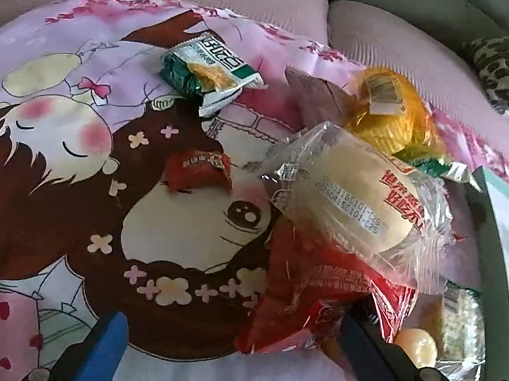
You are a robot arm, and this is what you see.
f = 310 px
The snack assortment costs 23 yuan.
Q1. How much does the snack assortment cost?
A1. 23 yuan

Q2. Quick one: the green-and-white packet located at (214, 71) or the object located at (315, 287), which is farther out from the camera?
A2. The green-and-white packet.

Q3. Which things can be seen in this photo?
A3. Several wrapped snacks in red, green, orange and clear packaging lie on a cartoon-print cloth, with dark gripper tips at the bottom edge.

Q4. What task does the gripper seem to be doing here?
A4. It seems to be picking up or sorting packaged snacks on a patterned cloth.

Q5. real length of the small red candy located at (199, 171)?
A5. ~1.6 inches.

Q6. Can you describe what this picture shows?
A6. A gripper's view of assorted packaged snacks scattered over a pink and brown cloth printed with cartoon girls and flowers.

